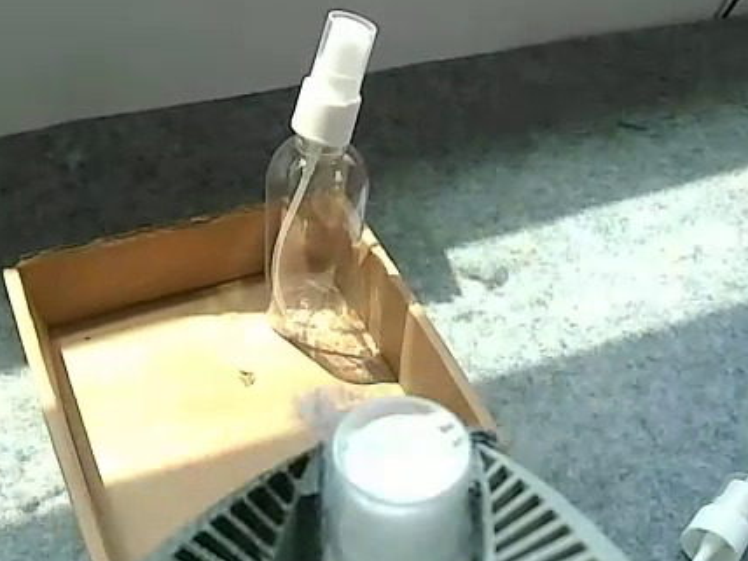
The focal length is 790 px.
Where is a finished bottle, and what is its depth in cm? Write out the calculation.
Location: (317, 235)
Edges: (267, 201), (368, 197)
Apparent span = √((368 - 267)² + (201 - 197)²) = 101 px
Physical span ≈ 4.1 cm
Depth = focal length · physical span / apparent span = 790 · 4.1 / 101 = 32.1 cm
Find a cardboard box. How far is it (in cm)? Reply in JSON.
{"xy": [173, 411], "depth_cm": 33.4}
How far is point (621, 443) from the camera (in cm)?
35.4
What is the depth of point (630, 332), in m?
0.395
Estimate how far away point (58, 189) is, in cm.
40.6
